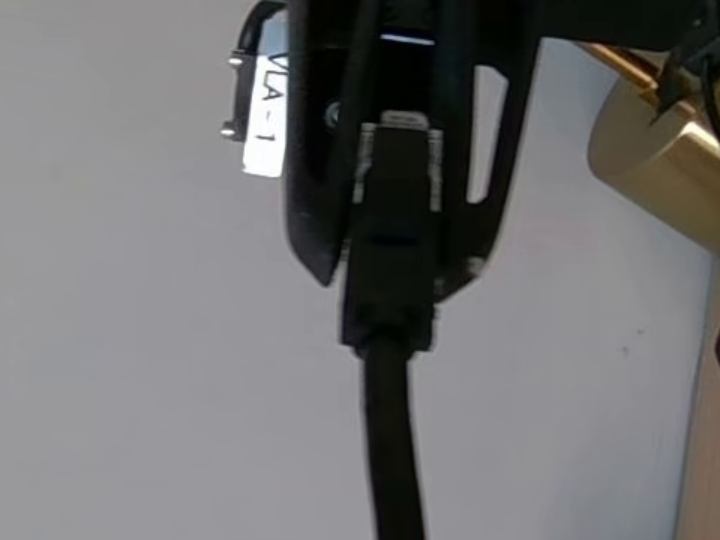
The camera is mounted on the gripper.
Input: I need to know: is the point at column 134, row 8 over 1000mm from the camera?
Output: no
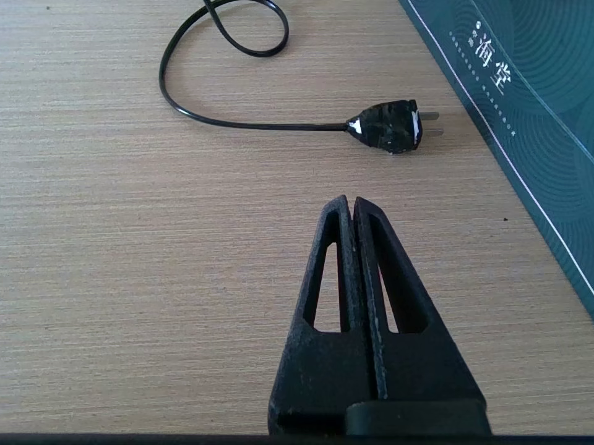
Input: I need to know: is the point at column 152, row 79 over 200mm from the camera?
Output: yes
